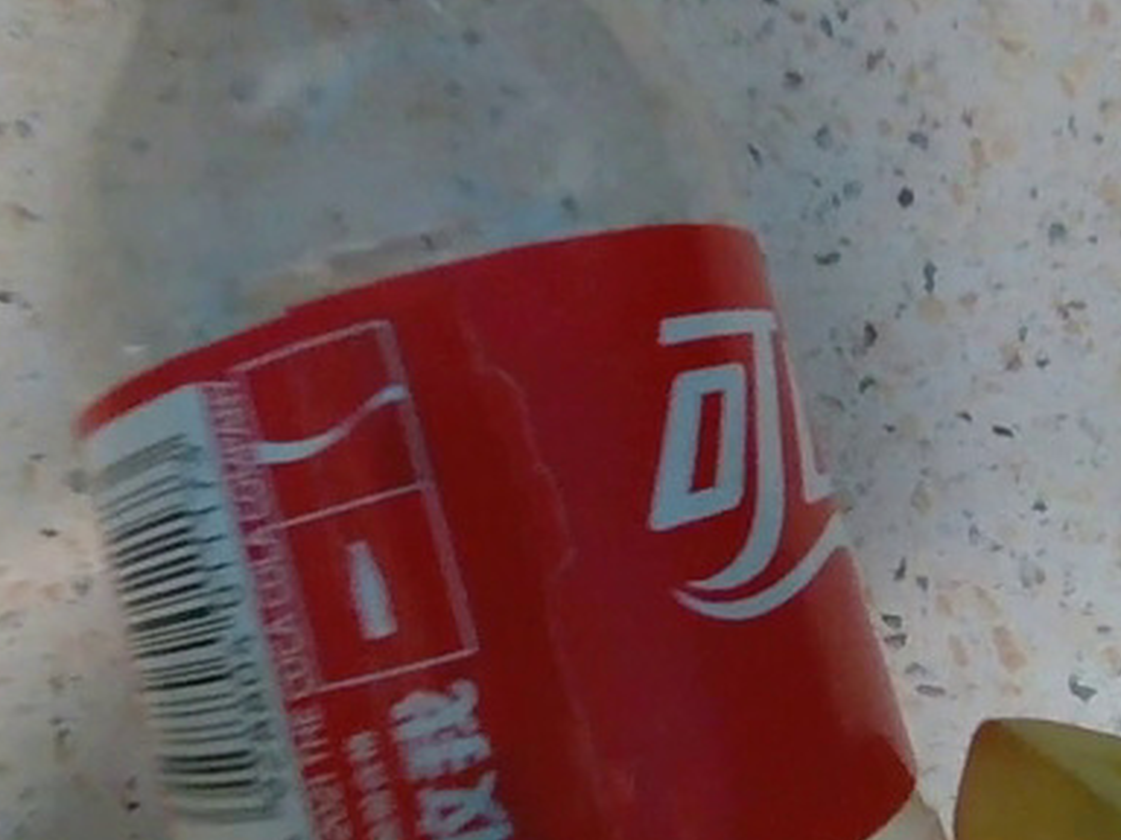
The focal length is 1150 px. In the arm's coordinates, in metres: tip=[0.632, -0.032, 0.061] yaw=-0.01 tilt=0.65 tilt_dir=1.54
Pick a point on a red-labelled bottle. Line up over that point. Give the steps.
Red-labelled bottle: at (524, 727)
Where the gripper would land: (465, 782)
Offset right in the picture: about 0.003 m
Offset up in the picture: about 0.007 m
Picture right, in the arm's axes = (cos(yaw), sin(yaw)) = (cos(-0.01), sin(-0.01)) = (1.000, -0.010)
Picture up, in the arm's axes = (-sin(yaw), cos(yaw)) = (0.010, 1.000)
Move = offset right * picture right + offset up * picture up = 0.003 * (1.000, -0.010) + 0.007 * (0.010, 1.000) = (0.003, 0.007) m
Target = tip + move = (0.632, -0.032) + (0.003, 0.007) = (0.635, -0.025) m
Length of the move = sqrt(0.003^2 + 0.007^2) = 0.008 m
Lined up to begin with (within 0.02 m)? 0.008 < 0.02, so yes
